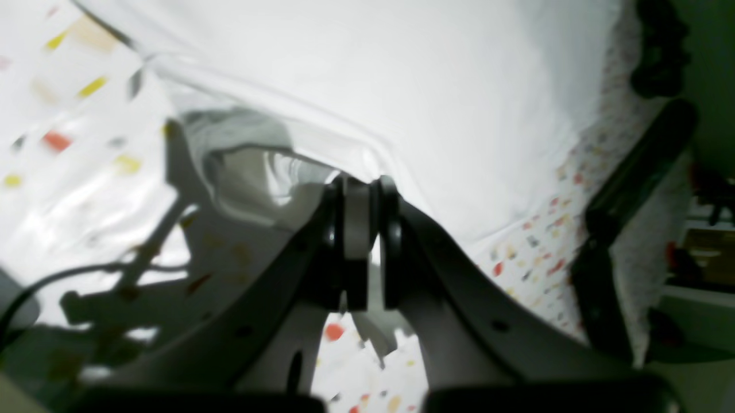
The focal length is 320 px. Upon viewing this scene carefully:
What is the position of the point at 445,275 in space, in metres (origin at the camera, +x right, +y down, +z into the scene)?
(0.017, 0.015, 0.070)

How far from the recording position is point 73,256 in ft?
0.42

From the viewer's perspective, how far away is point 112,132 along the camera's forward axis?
135 mm

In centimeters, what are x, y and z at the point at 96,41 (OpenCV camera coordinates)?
(-11.6, -7.1, 13.2)

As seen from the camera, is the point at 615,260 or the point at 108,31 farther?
the point at 615,260

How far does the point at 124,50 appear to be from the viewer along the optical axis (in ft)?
0.45

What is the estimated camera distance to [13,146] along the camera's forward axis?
11.9 centimetres

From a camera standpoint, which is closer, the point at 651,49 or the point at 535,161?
the point at 535,161

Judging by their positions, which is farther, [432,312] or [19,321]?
[19,321]

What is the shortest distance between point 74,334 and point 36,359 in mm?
14

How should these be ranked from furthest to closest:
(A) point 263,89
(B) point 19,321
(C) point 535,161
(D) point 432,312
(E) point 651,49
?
1. (E) point 651,49
2. (C) point 535,161
3. (A) point 263,89
4. (B) point 19,321
5. (D) point 432,312

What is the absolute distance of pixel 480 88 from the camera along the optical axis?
10.42 inches

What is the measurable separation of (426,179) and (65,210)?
0.649 feet

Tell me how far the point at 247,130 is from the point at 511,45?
0.25 metres

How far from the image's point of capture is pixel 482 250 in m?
0.28

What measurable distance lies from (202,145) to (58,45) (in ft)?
0.21

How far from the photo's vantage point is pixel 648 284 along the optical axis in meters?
0.51

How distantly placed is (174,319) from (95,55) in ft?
0.40

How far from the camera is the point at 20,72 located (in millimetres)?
120

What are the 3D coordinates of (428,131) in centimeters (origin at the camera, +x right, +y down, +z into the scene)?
(4.4, -5.6, 23.2)

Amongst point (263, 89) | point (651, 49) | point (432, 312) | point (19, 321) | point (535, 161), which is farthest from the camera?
point (651, 49)

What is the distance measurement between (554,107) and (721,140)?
55.1 centimetres

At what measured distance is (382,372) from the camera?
0.21m
